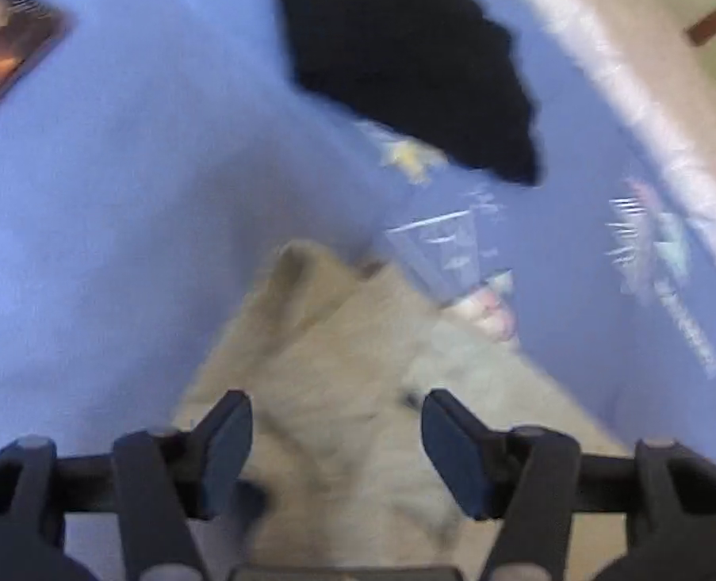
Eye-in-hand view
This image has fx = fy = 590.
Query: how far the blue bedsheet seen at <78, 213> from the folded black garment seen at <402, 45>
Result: 10.5 in.
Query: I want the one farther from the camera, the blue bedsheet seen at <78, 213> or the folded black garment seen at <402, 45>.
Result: The folded black garment.
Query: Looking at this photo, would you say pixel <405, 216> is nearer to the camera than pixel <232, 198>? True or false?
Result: False.
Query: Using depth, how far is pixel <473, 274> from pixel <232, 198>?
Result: 7.3 in.
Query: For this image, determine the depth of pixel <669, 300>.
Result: 25.7 in.
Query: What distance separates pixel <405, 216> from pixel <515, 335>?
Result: 4.6 in.
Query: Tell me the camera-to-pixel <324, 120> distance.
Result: 14.4 in.
